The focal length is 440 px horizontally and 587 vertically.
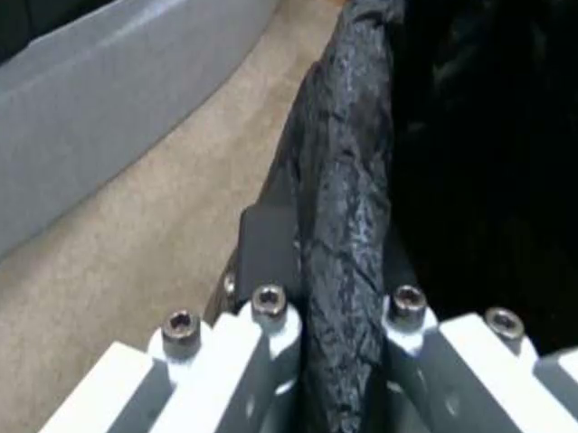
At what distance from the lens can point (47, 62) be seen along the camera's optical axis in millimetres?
483

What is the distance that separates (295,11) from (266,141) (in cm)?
35.0

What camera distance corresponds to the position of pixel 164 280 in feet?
1.877

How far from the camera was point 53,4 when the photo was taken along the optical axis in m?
0.479

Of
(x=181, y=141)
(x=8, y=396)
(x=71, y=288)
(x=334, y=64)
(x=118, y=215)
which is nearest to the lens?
(x=334, y=64)

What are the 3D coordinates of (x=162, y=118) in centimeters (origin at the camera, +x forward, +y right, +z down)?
(67.7, -19.7, -11.4)

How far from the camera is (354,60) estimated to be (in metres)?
0.121

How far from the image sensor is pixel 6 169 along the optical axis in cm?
48.6

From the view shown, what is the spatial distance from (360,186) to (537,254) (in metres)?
0.164

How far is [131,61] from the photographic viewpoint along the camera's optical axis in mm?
574

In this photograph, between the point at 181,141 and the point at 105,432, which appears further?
the point at 181,141

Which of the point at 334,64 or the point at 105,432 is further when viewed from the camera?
the point at 334,64

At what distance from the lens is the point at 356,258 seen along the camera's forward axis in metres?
0.099

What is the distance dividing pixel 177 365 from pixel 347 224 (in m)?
0.044

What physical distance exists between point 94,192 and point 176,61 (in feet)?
0.619

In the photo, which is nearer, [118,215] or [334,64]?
[334,64]

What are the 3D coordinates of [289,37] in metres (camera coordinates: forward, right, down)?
(0.923, 0.003, -0.284)

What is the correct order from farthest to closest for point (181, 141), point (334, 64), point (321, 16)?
1. point (321, 16)
2. point (181, 141)
3. point (334, 64)

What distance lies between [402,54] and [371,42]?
2.4 centimetres

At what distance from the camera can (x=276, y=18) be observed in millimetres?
948

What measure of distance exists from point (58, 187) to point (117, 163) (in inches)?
3.62

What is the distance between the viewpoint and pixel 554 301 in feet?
0.763

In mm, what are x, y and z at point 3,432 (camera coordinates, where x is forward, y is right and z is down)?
(445, -296, 168)
